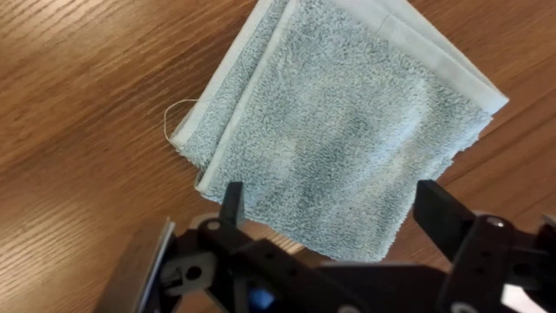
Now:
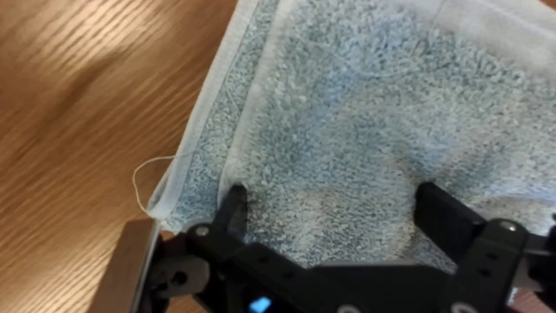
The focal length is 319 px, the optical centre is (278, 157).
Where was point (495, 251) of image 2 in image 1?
on the gripper
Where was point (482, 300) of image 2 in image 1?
on the gripper
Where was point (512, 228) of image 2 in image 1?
on the gripper
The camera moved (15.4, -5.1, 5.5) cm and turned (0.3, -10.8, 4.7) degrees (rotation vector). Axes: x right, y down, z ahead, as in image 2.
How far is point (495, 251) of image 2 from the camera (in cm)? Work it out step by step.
In image 1: it moves with the camera, so can't triangulate
Depth ≈ 9.1 cm
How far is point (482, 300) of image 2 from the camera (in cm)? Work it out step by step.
In image 1: it moves with the camera, so can't triangulate
Depth ≈ 7.3 cm
